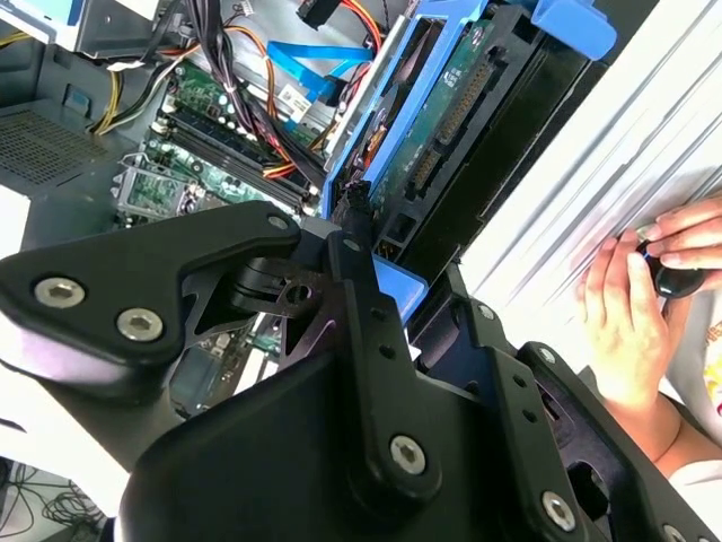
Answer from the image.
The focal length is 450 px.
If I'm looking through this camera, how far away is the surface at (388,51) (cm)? 25.0
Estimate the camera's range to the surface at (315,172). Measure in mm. 346
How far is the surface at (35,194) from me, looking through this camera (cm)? 30.1
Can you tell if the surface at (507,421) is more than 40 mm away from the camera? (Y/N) Y
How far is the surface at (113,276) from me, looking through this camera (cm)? 7.2
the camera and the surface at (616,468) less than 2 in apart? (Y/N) N
